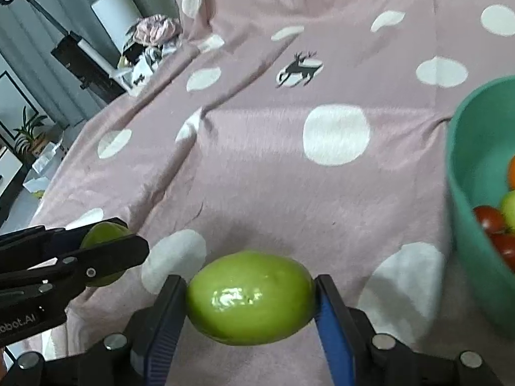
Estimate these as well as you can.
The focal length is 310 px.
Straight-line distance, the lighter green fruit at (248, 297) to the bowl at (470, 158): 7.4 inches.
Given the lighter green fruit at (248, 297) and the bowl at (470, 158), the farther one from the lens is the bowl.
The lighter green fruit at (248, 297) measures 1.8 inches across.
